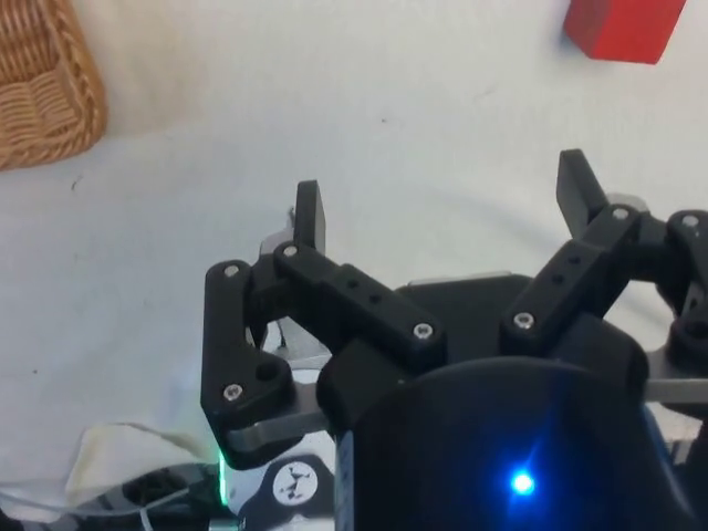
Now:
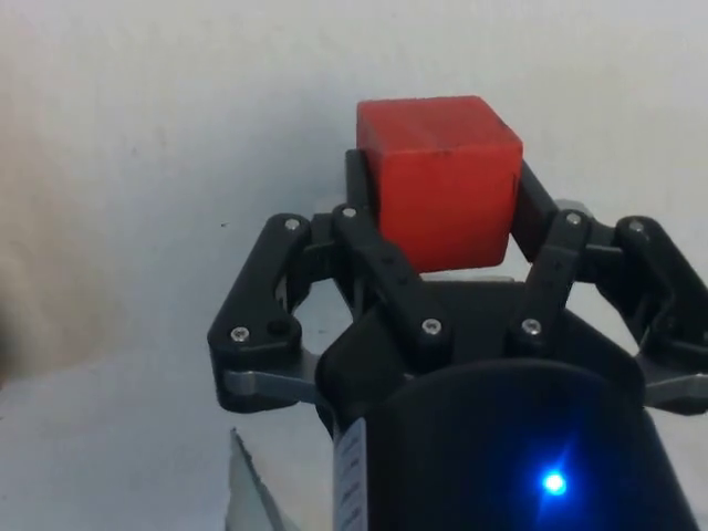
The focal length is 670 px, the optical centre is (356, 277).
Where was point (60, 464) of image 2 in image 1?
[132, 226]
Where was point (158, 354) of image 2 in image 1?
[233, 127]
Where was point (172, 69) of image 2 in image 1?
out of view
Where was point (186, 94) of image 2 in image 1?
out of view
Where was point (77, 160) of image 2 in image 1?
out of view
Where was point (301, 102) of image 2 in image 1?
out of view
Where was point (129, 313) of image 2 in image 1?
[212, 82]
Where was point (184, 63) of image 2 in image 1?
out of view
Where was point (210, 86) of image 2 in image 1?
out of view
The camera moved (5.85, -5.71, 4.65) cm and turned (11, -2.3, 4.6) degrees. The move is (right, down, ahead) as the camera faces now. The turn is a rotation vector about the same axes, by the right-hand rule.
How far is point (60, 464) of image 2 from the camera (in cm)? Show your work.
In image 1: (132, 226)
Lens distortion: small
Corrected for the turn = (132, 226) rotated by (-11, 2.3, -4.6) degrees = (162, 372)
Shift in x = 162 - 60 = 102 px
Pixels from centre = 162 - 356 = -194 px
Depth = (focal length * move right - pixels from centre * move ahead) / shift = (670 * 5.85 - (-194) * 4.65) / 102 = (3919.5 - (-902.1)) / 102 = 4821.6 / 102 = 47.3 cm
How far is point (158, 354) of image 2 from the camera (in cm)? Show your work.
In image 1: (233, 127)
Lens distortion: small
Corrected for the turn = (233, 127) rotated by (-11, 2.3, -4.6) degrees = (257, 267)
Shift in x = 257 - 158 = 99 px
Pixels from centre = 257 - 356 = -99 px
Depth = (focal length * move right - pixels from centre * move ahead) / shift = (670 * 5.85 - (-99) * 4.65) / 99 = (3919.5 - (-460.35)) / 99 = 4379.85 / 99 = 44.2 cm
